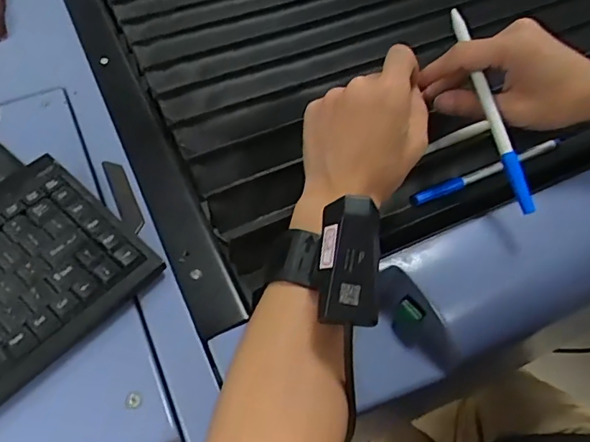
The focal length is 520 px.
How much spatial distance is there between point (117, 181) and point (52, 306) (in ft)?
0.424

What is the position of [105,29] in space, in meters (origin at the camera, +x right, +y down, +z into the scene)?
(-0.207, -0.208, 0.563)

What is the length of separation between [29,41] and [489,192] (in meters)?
0.491

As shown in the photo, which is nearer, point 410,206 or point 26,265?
point 26,265

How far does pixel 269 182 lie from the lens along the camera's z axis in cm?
42.5

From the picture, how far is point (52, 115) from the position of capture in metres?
0.486

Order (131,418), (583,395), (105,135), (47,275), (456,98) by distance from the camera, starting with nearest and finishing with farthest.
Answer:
(131,418) < (47,275) < (456,98) < (105,135) < (583,395)

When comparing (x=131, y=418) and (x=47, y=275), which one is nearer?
(x=131, y=418)

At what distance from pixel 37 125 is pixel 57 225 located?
15.0 centimetres

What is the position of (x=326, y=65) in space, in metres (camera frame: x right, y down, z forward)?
(0.032, -0.162, 0.537)

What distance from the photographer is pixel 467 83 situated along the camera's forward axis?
40.1 cm

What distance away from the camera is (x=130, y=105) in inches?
19.32

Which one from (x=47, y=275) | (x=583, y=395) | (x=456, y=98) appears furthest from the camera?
(x=583, y=395)

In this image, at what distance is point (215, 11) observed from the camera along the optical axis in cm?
57.4

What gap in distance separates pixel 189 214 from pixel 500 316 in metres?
0.270

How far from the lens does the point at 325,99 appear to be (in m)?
0.374

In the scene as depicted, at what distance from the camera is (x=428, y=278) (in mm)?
424

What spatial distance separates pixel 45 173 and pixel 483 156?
1.215 ft

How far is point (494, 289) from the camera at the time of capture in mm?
428

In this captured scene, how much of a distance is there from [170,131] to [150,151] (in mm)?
30

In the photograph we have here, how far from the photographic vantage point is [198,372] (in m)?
0.337

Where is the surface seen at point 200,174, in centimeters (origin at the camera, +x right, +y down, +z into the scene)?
(-8.2, -4.0, 45.1)

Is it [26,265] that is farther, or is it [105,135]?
[105,135]
